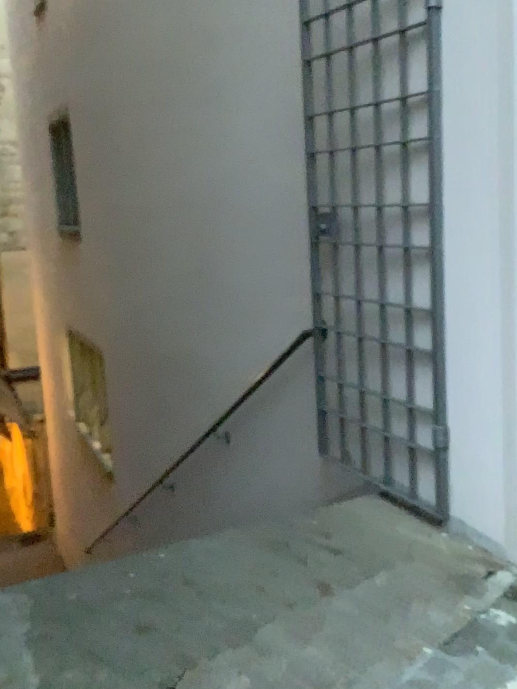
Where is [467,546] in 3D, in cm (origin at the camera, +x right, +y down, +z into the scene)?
(71, 69, 268)

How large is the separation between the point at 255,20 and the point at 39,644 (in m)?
3.07

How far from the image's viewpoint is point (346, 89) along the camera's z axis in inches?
123

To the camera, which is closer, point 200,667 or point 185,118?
point 200,667

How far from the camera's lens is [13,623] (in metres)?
2.35

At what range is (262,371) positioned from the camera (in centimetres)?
440

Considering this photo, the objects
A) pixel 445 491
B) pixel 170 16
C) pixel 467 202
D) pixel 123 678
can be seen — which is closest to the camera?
pixel 123 678

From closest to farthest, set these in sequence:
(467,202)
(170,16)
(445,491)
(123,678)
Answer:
(123,678), (467,202), (445,491), (170,16)

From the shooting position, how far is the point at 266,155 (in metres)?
4.02

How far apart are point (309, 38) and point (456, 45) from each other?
1060 mm

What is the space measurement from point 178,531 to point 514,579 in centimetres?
259

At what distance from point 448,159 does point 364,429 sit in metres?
1.26

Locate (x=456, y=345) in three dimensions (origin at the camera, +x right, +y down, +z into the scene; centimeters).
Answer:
(68, 0, 266)

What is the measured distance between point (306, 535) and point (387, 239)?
114cm

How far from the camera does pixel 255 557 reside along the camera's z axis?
269cm

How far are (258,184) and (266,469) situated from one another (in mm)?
1617

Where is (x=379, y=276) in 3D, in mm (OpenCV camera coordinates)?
(478, -270, 3073)

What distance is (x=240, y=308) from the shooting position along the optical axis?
4622 millimetres

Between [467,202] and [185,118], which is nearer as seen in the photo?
[467,202]

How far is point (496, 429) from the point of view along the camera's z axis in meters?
2.50

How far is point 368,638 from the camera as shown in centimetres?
219

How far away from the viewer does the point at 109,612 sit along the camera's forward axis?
240cm
